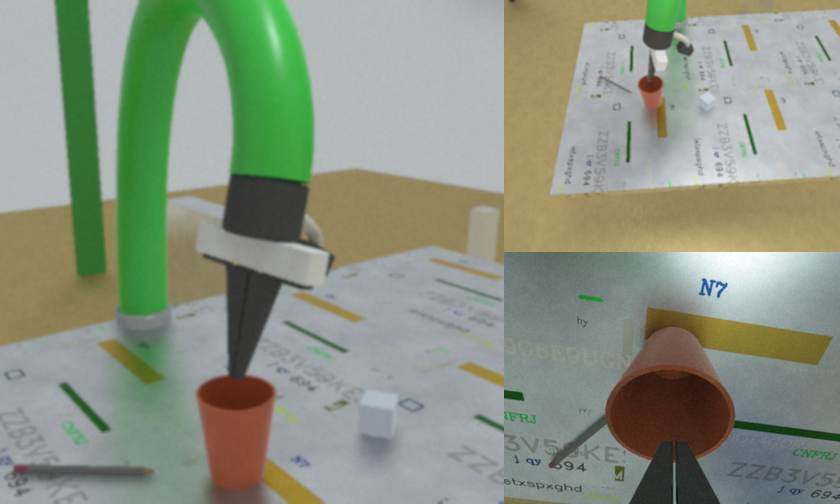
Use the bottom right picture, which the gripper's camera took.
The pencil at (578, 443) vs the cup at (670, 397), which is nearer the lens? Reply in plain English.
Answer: Going with the cup.
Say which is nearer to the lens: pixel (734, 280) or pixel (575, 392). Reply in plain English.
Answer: Going with pixel (734, 280).
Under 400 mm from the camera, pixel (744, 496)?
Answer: yep
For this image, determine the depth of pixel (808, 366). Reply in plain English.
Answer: It's 216 mm away.
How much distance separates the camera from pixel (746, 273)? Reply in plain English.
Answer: Somewhere near 174 mm.
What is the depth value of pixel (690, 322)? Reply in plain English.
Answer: Looks like 196 mm.
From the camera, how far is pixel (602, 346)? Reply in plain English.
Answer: 209 mm or so.
